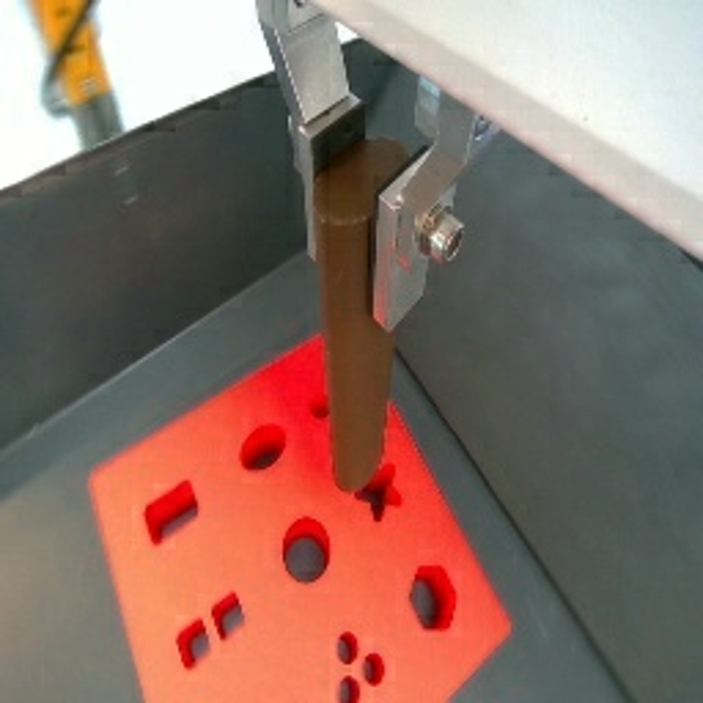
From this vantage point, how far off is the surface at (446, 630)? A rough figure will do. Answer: 30 centimeters
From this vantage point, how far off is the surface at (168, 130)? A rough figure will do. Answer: 34 centimeters
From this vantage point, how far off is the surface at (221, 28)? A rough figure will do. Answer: 42 centimeters
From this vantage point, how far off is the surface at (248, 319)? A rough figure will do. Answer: 44 centimeters
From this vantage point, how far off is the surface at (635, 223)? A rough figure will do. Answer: 33 centimeters
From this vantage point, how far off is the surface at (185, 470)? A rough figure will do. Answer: 33 centimeters
